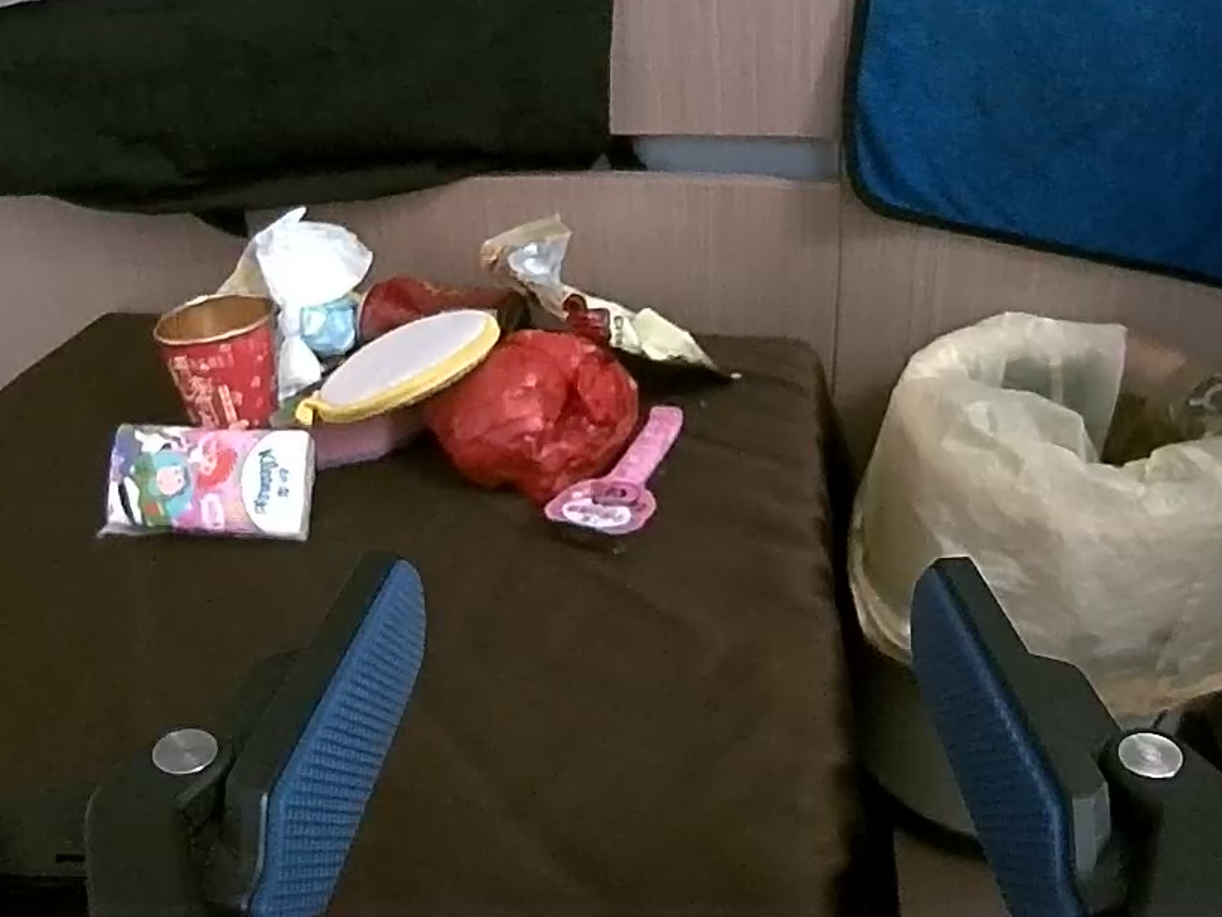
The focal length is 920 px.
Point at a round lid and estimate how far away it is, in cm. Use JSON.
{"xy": [412, 368], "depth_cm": 44.2}
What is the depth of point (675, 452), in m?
0.496
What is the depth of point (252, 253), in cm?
61.5
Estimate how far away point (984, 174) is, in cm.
55.0
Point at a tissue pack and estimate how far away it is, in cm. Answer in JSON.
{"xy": [210, 482], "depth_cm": 40.8}
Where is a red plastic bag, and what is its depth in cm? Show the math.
Pixel: (534, 413)
Edge pixels: (468, 480), (613, 354)
Apparent span = sqrt((613 - 468)**2 + (480 - 354)**2) = 192 px
Real span ~ 9.9 cm
Distance from the camera = focal length * real span / apparent span = 920 * 9.9 / 192 = 47.4 cm
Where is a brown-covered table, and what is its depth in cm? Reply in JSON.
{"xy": [509, 733], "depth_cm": 31.8}
